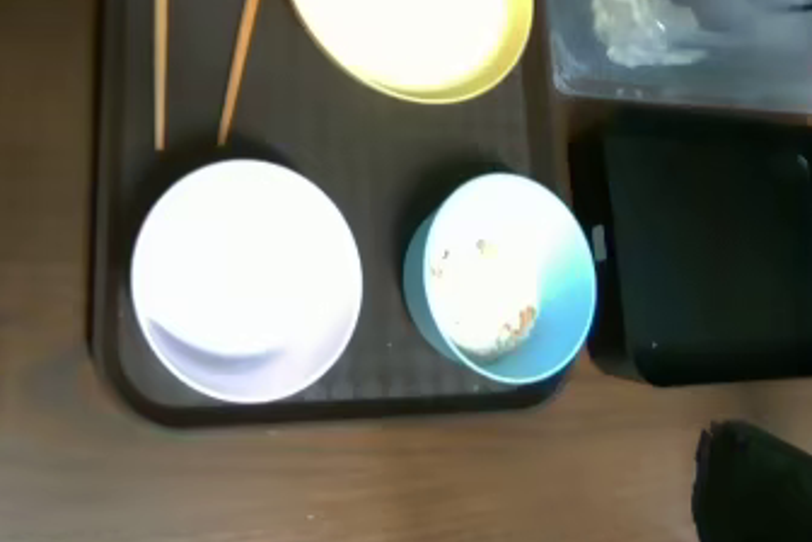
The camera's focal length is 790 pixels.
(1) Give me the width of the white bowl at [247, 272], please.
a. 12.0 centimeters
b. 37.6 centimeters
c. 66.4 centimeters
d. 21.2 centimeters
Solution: a. 12.0 centimeters
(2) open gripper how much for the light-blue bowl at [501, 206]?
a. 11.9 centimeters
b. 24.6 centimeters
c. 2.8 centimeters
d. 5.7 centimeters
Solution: a. 11.9 centimeters
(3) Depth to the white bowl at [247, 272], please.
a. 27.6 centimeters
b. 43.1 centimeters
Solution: b. 43.1 centimeters
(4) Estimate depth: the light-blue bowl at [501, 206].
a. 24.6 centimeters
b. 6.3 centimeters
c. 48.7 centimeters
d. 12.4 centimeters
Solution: c. 48.7 centimeters
